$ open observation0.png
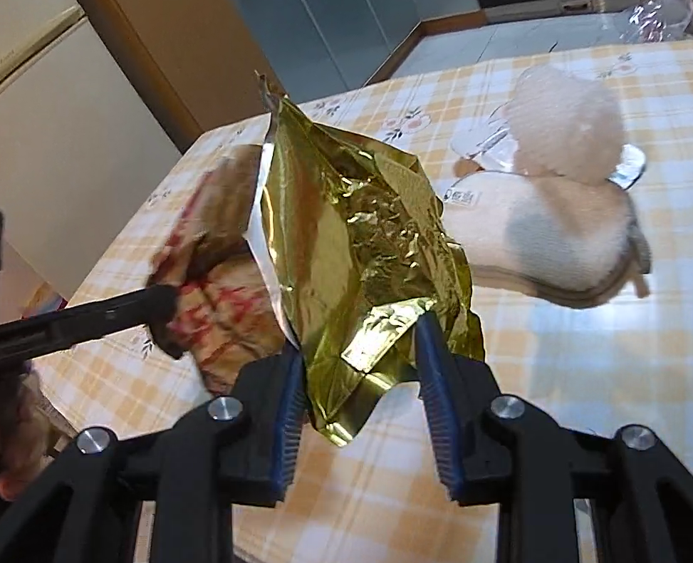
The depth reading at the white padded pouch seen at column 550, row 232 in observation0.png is 26.7 centimetres.
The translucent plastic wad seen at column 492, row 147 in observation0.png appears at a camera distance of 36.6 centimetres.
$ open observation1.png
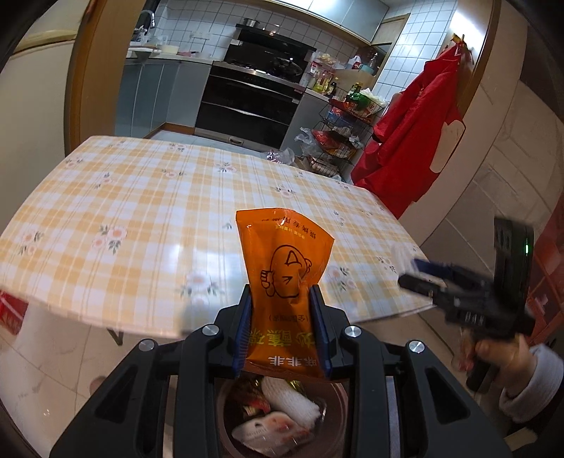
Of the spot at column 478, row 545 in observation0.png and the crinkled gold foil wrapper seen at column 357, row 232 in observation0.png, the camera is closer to the crinkled gold foil wrapper seen at column 357, row 232 in observation0.png.
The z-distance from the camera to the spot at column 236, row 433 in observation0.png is 8.1 centimetres.
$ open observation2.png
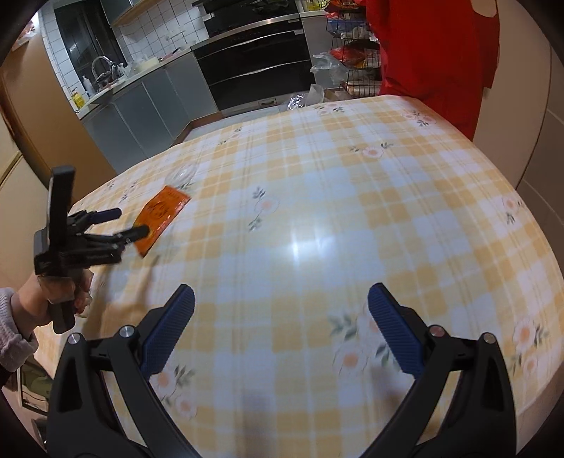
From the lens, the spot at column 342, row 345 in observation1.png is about 7.4 centimetres away.
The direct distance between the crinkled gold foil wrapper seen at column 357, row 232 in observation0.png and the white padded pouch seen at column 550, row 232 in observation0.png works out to 18.7 centimetres.
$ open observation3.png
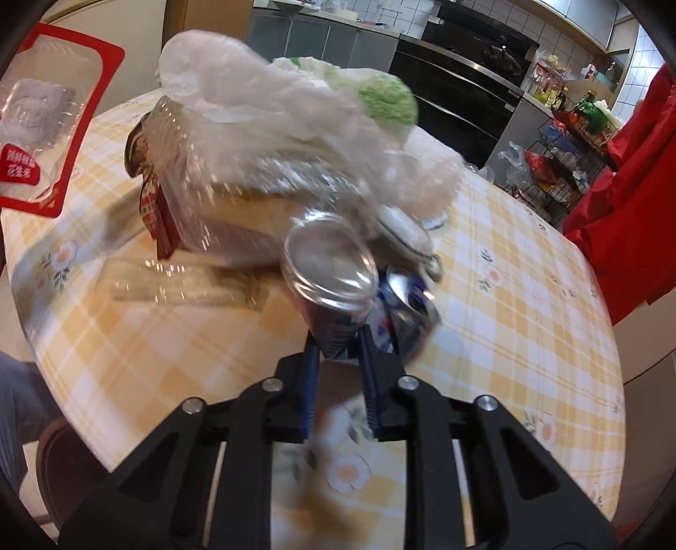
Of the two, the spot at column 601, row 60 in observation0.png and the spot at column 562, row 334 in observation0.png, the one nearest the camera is the spot at column 562, row 334 in observation0.png.
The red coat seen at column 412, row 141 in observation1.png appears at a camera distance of 71.8 centimetres.
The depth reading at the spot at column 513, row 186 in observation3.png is 111.1 centimetres.
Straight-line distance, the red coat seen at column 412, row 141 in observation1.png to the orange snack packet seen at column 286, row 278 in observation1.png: 91.5 centimetres.
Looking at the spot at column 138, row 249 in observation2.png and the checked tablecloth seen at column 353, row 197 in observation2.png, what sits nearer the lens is the checked tablecloth seen at column 353, row 197 in observation2.png.
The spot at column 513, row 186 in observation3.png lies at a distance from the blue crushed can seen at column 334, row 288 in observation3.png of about 145.7 centimetres.
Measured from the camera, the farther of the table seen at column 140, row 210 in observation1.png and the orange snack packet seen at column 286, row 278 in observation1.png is the table.
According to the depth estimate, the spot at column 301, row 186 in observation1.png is 67.2 centimetres from the camera.
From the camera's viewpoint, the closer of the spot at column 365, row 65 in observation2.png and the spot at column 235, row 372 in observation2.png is the spot at column 235, row 372 in observation2.png.
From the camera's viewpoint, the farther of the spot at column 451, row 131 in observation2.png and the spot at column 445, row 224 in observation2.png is the spot at column 451, row 131 in observation2.png.
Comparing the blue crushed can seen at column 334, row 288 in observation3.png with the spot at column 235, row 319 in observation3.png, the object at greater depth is the spot at column 235, row 319 in observation3.png.
